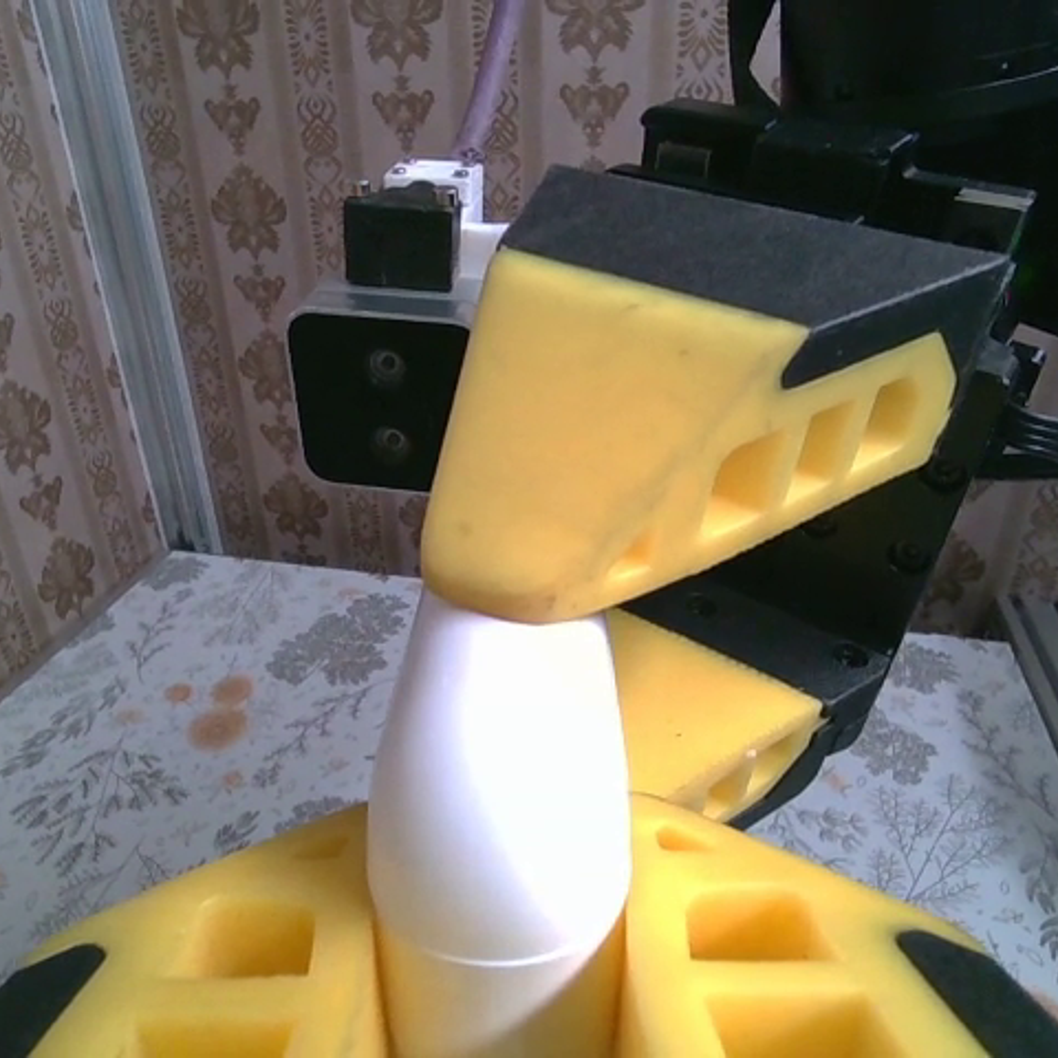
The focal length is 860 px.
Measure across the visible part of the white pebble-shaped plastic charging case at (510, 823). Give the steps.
Actual size ≈ 2.2 cm
Edges: (369, 823), (629, 823)
Apparent size = 629 − 369 = 260 px
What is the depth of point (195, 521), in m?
0.84
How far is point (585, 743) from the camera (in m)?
0.07
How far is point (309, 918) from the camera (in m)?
0.07
